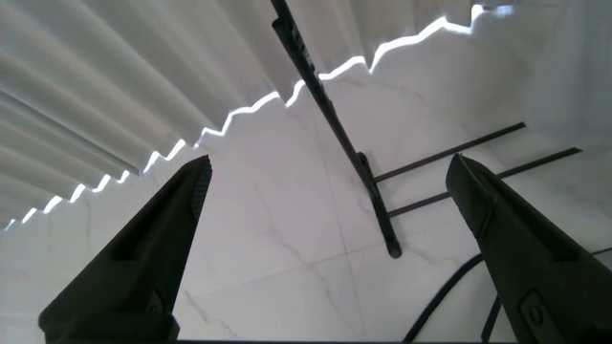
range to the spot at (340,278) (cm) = 102.3
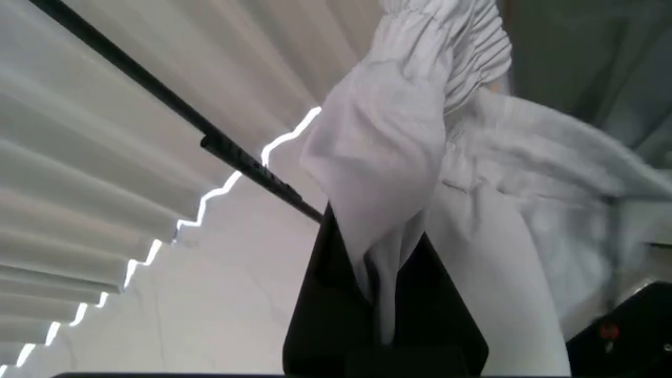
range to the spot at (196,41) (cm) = 112.1
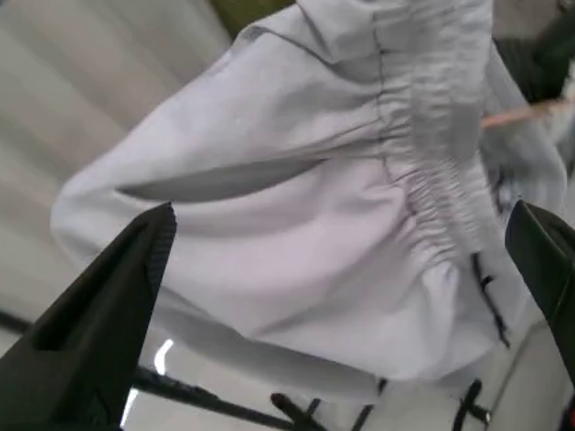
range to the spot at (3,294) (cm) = 121.9
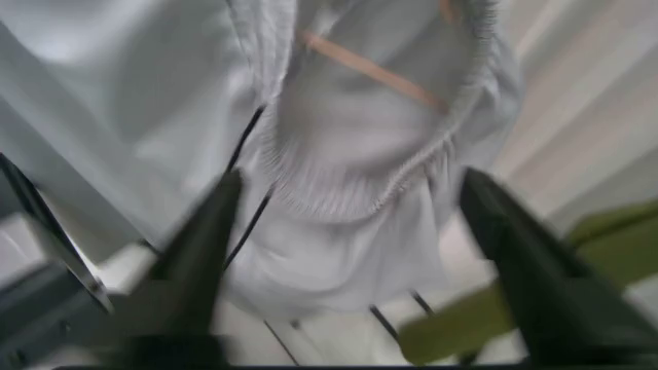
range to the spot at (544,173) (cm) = 120.8
